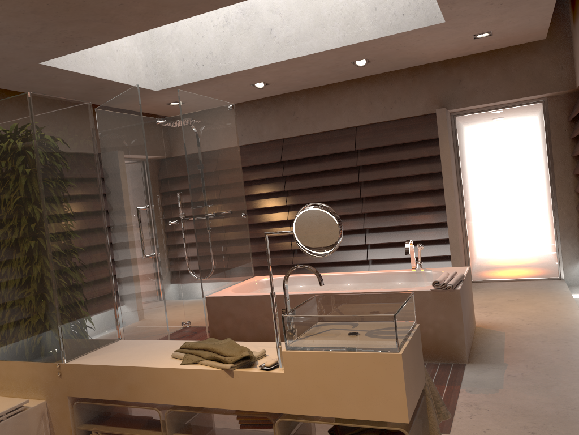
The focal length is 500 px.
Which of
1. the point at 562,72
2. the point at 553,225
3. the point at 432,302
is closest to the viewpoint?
the point at 432,302

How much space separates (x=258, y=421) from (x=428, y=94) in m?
4.60

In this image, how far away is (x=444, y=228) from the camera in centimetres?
571

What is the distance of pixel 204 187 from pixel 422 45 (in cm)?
241

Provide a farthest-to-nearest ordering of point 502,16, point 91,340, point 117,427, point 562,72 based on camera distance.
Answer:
point 562,72 > point 502,16 > point 91,340 > point 117,427

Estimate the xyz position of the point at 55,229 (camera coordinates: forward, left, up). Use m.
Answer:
(2.23, 1.04, -0.05)

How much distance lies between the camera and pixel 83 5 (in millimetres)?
2994

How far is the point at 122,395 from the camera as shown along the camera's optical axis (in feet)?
6.90

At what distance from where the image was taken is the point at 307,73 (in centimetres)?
527

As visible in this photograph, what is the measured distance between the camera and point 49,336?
7.38ft

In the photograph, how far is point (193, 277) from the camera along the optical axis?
5.23 m

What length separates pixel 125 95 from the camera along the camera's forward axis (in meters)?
3.93

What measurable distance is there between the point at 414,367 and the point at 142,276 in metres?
2.82

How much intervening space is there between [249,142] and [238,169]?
1854 millimetres

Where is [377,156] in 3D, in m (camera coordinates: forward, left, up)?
(5.93, -1.04, 0.73)

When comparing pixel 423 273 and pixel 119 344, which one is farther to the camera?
pixel 423 273

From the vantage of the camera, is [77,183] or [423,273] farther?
[423,273]

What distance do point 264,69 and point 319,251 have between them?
140 inches

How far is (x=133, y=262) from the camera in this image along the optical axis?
13.7 ft

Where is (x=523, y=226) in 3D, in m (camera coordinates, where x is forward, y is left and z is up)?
(5.65, -2.63, -0.11)

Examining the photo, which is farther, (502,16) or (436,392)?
(502,16)

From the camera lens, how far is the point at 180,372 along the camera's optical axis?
1.97 meters

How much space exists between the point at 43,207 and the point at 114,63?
9.69ft
